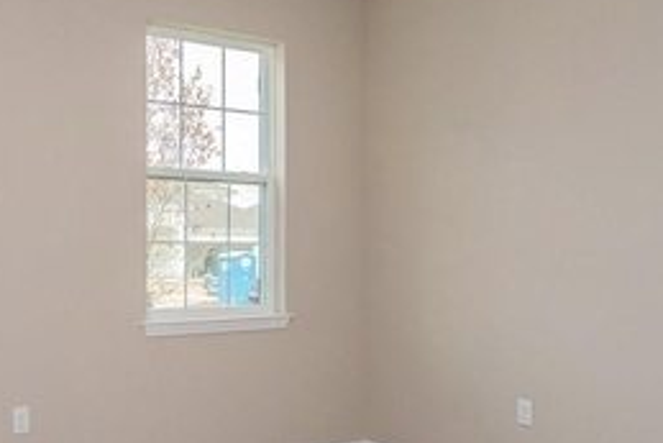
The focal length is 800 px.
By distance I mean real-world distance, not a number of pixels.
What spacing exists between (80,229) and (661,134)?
7.83 ft

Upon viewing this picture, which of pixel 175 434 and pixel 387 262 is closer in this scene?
pixel 175 434

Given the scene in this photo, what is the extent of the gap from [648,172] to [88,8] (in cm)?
243

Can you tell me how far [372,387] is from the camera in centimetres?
456

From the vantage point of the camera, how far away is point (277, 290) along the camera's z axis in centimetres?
425

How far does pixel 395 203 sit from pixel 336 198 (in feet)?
1.04

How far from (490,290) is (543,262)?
324 mm

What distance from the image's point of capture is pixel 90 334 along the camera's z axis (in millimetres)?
3469

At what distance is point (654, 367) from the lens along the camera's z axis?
3.39 meters

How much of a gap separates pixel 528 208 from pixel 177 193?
163 centimetres

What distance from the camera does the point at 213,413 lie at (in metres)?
3.89

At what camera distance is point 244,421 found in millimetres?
4020

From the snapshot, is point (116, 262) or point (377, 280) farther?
point (377, 280)

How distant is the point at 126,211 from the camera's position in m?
3.61

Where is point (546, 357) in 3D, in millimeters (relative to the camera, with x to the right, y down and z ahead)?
(923, 610, 3758)

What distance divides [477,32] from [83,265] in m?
2.19

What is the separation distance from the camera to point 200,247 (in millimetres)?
3998

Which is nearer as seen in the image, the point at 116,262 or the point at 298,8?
the point at 116,262

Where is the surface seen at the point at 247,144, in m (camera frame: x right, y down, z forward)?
(-0.46, -0.40, 4.24)

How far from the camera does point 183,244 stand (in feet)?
12.9

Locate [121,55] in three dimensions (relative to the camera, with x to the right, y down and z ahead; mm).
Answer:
(-974, -766, 3621)
